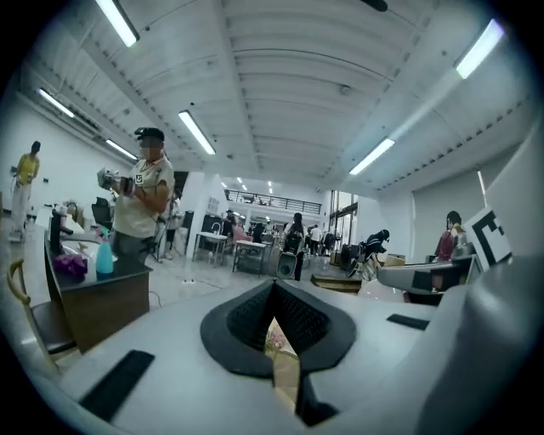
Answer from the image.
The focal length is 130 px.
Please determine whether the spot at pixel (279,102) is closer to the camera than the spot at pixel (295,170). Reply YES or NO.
YES

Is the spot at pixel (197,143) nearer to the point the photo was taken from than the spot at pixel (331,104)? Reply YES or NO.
NO

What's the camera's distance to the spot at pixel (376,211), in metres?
3.38 m

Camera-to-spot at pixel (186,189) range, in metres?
3.56 m

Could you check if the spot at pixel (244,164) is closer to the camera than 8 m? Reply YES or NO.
YES

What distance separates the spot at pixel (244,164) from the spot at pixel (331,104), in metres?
2.55 m

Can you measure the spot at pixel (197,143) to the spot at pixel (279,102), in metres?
2.16 m

